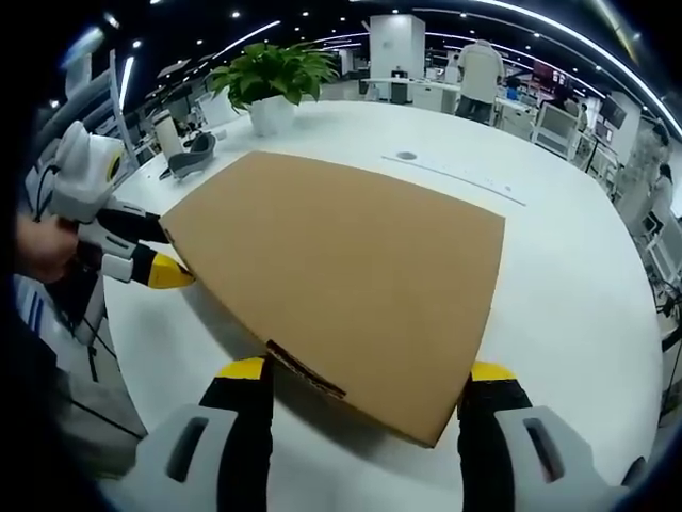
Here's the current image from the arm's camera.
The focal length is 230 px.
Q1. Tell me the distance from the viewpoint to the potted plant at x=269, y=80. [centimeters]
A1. 41.3 cm.

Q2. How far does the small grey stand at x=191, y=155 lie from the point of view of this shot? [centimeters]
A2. 40.2 cm.

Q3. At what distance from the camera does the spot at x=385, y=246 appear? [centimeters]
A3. 12.1 cm.

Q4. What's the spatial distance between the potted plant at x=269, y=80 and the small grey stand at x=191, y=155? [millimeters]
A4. 280 mm.

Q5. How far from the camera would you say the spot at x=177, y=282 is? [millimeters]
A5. 147 mm.

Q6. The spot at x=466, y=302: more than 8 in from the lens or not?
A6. No.

